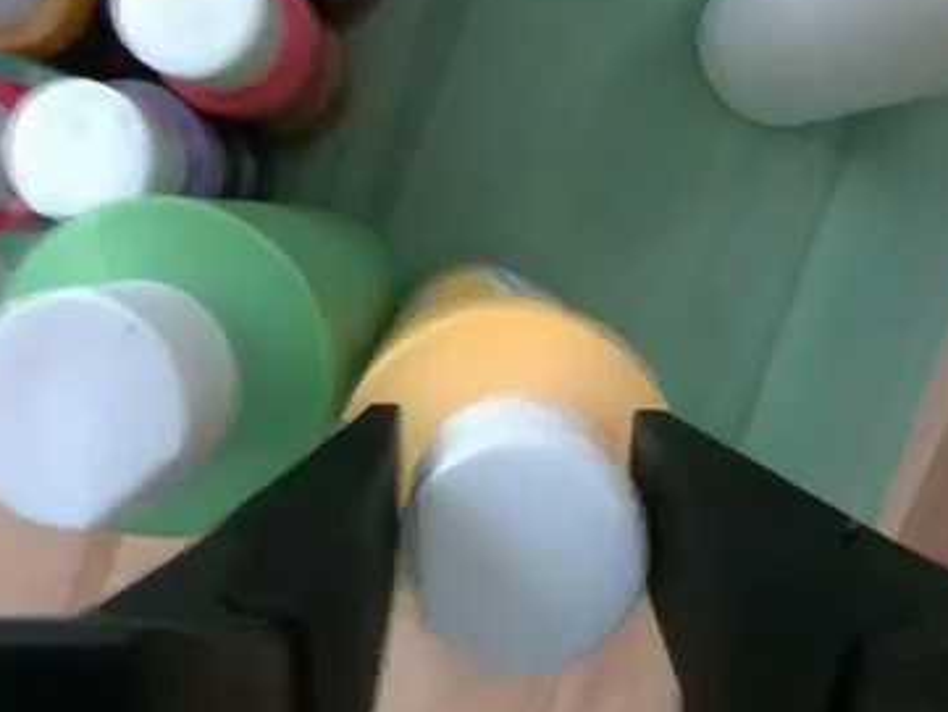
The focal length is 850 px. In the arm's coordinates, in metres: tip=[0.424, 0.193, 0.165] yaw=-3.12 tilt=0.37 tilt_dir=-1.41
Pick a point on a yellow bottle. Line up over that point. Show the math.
Yellow bottle: at (521, 387)
Spot straight below the gripper: (521, 463)
Gap right in the image ≈ 0.000 m
Gap up in the image ≈ 0.009 m
Image right, in the arm's axes = (cos(yaw), sin(yaw)) = (cos(-3.12), sin(-3.12)) = (-1.000, -0.022)
Image up, in the arm's axes = (-sin(yaw), cos(yaw)) = (0.022, -1.000)
Move = gap right × image right + gap up × image up = 0.000 × (-1.000, -0.022) + 0.009 × (0.022, -1.000) = (0.000, -0.009) m
Goal = tip + move = (0.424, 0.193) + (0.000, -0.009) = (0.424, 0.184) m
Length of the move = √(0.000² + (-0.009)²) = 0.009 m
Lined up to begin with (within 0.02 m)? 0.009 < 0.02, so yes
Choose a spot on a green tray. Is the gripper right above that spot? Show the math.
Green tray: at (537, 151)
Spot straight below the gripper: (521, 463)
Gap right in the image ≈ 0.009 m
Gap up in the image ≈ 0.069 m
Image right, in the arm's axes = (cos(yaw), sin(yaw)) = (cos(-3.12), sin(-3.12)) = (-1.000, -0.022)
Image up, in the arm's axes = (-sin(yaw), cos(yaw)) = (0.022, -1.000)
Move = gap right × image right + gap up × image up = 0.009 × (-1.000, -0.022) + 0.069 × (0.022, -1.000) = (-0.007, -0.069) m
Goal = tip + move = (0.424, 0.193) + (-0.007, -0.069) = (0.417, 0.124) m
Length of the move = √((-0.007)² + (-0.069)²) = 0.069 m
Lined up (within 0.02 m)? 0.069 ≥ 0.02, so no
